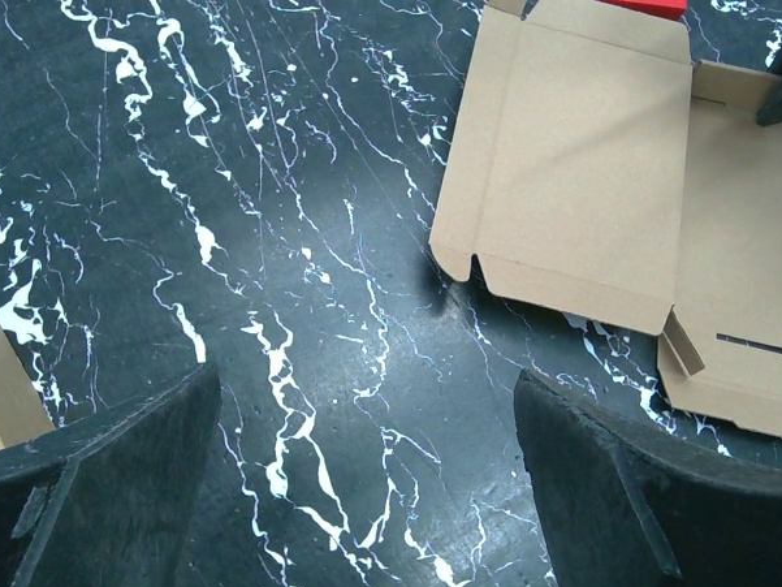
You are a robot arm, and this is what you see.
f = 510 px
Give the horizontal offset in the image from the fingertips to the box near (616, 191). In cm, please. 16.4 cm right
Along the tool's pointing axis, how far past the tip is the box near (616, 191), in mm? 200 mm
